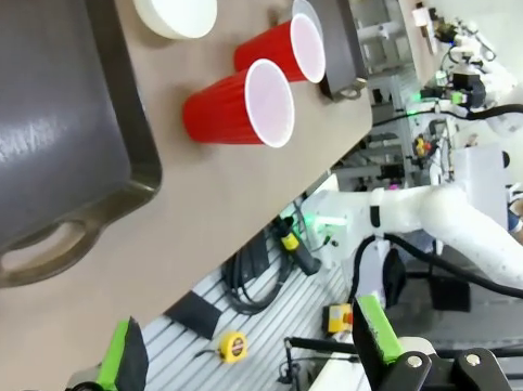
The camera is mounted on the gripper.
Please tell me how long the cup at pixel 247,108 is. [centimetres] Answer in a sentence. A ruler laid along the cup at pixel 247,108 would read about 12.4 cm.
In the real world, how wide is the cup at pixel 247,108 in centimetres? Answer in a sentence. The width across the cup at pixel 247,108 works out to 8.1 cm.
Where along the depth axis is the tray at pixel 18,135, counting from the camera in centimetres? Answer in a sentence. The camera sees the tray at pixel 18,135 at a depth of 29.7 cm.
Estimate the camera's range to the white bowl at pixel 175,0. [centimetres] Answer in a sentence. The distance from the camera to the white bowl at pixel 175,0 is 42.5 cm.
